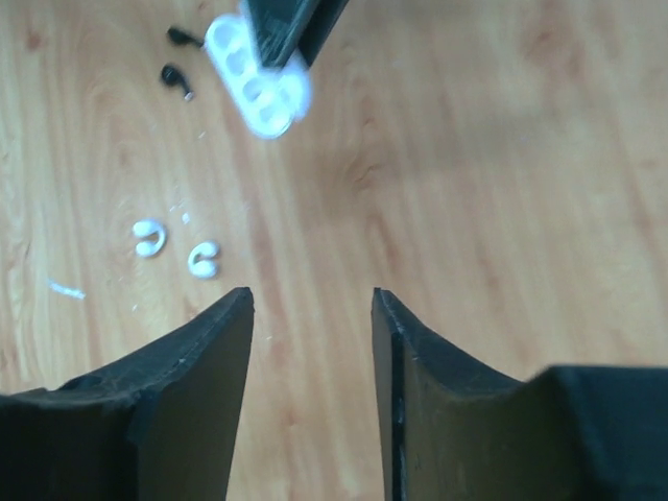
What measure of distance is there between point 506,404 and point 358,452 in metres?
0.331

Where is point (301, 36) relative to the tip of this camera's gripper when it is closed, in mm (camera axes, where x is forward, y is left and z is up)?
(58, 7, 117)

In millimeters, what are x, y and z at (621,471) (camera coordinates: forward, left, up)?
(30, -19, -15)

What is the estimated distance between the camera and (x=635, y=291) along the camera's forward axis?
0.377m

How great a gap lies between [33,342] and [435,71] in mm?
392

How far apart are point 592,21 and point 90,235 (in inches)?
18.65

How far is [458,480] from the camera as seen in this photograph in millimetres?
59

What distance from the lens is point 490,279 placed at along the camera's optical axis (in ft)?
1.208

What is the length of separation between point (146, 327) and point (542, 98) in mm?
383

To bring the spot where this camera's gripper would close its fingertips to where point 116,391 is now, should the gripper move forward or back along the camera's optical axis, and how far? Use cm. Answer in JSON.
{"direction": "back", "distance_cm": 8.1}

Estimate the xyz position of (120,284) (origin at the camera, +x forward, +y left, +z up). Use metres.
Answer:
(0.344, 0.166, -0.026)

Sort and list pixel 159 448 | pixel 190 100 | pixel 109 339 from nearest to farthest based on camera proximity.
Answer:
1. pixel 159 448
2. pixel 109 339
3. pixel 190 100

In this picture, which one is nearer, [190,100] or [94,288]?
[94,288]

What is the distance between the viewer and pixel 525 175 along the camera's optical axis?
38.2 cm

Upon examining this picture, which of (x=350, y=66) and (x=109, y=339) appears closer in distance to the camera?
(x=109, y=339)

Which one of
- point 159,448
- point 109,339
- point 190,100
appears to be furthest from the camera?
point 190,100

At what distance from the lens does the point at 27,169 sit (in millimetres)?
350

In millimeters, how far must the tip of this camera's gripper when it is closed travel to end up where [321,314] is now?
207

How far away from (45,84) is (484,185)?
37.4cm

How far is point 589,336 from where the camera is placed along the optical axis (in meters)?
0.369

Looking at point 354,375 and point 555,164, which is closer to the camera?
point 354,375

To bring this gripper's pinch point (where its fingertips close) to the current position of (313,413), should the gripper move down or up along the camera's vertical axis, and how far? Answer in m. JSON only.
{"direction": "down", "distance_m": 0.108}

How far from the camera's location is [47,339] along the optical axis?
0.334 meters

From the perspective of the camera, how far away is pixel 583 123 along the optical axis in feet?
1.289

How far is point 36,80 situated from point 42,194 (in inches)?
3.82

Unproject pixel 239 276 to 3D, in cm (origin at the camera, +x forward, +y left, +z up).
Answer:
(35.2, 7.5, -2.0)

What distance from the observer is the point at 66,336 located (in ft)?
1.102
